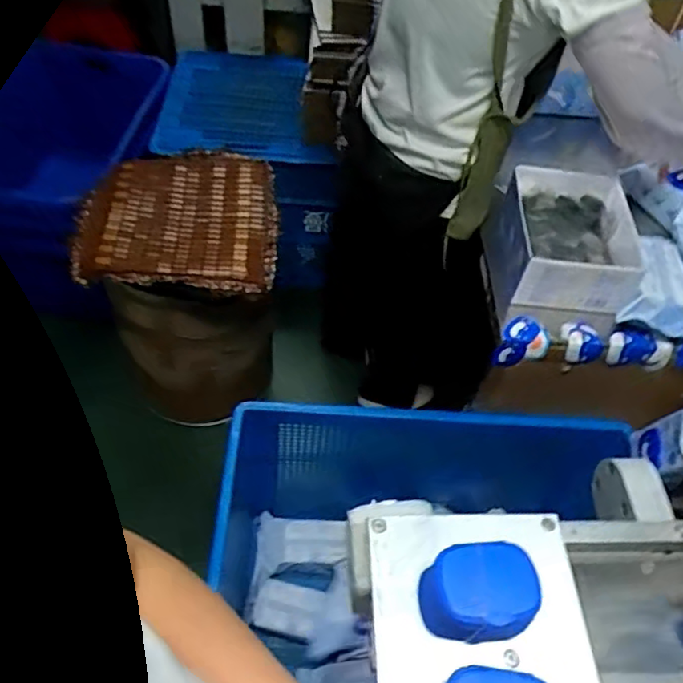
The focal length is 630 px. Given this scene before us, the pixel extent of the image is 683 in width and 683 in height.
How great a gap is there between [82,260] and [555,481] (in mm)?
1014

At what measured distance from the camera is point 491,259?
3.753 feet

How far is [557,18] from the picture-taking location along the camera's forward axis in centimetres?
89.4

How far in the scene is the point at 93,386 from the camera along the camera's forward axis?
1.69 m

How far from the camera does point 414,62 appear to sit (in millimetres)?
1016

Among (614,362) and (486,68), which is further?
(614,362)

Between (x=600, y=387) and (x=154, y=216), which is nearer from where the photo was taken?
(x=154, y=216)

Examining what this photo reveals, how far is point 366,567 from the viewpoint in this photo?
546 millimetres

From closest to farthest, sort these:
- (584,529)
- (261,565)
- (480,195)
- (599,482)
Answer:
(584,529)
(599,482)
(480,195)
(261,565)

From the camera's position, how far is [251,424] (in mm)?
1179

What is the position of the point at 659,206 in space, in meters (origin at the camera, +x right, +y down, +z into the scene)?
(0.616, -0.262, 1.213)

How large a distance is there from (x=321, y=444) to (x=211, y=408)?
452 mm

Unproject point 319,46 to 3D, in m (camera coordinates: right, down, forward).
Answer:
(-0.049, -0.658, 1.399)

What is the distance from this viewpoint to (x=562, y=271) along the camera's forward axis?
100.0 cm

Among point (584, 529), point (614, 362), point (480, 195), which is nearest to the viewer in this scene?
point (584, 529)

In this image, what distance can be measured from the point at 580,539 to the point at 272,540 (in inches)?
35.85

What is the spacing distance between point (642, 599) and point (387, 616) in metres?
0.26

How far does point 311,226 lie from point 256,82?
1.300ft

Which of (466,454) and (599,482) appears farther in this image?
(466,454)

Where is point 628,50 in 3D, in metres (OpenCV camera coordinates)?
(0.408, -0.413, 0.889)

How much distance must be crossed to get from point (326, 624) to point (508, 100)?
1069mm

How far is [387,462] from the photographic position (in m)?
1.30

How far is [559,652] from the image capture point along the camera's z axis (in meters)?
0.51
